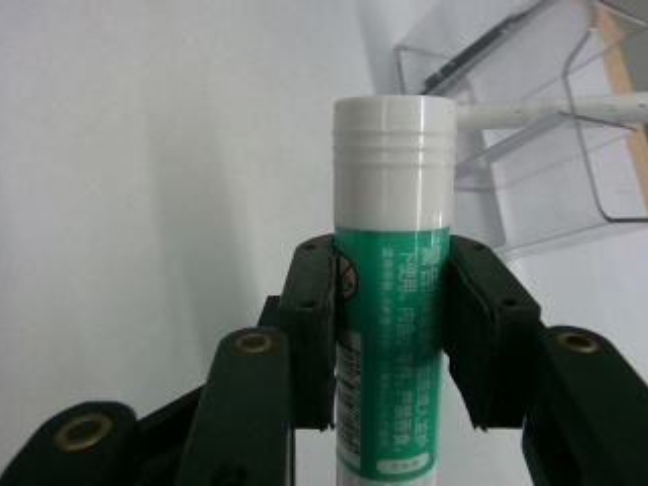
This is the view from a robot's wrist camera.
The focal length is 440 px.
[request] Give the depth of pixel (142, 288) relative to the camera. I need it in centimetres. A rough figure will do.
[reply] 15
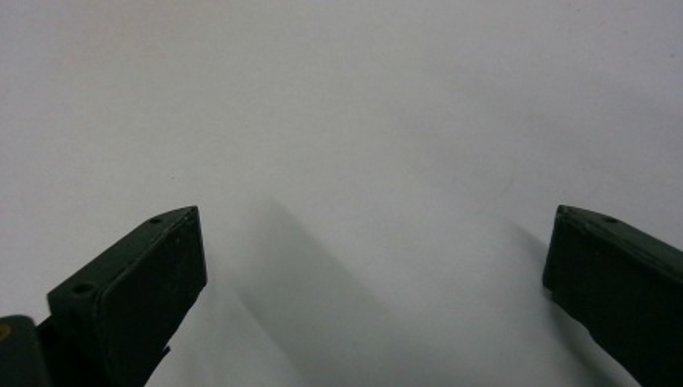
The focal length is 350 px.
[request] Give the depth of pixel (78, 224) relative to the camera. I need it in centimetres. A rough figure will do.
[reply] 12
